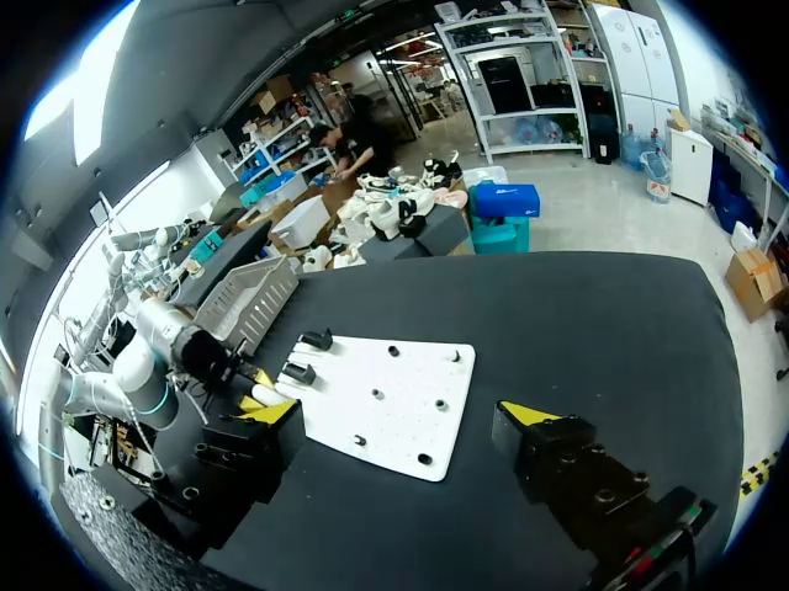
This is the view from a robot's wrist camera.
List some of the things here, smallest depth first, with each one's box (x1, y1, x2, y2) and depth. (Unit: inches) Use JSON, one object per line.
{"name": "white pegboard", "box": [276, 336, 476, 481], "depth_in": 11.3}
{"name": "black plastic clip", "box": [282, 362, 317, 385], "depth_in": 13.0}
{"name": "gray plastic basket", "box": [195, 256, 298, 355], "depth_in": 26.8}
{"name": "white shoe", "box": [369, 199, 401, 240], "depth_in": 30.7}
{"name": "blue box", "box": [476, 183, 540, 218], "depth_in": 44.4}
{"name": "white plastic bin", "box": [271, 196, 329, 250], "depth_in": 66.4}
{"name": "white plastic bin", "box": [268, 174, 307, 204], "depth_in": 95.0}

